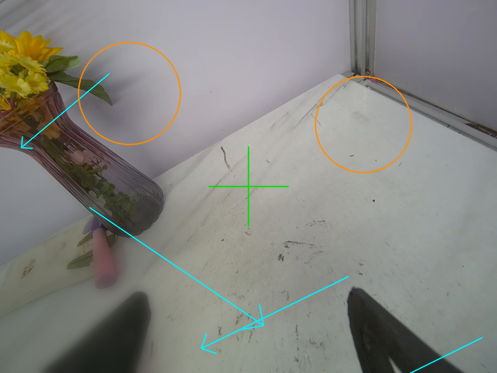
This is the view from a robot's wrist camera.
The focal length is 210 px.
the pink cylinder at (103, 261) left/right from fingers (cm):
21.1 left
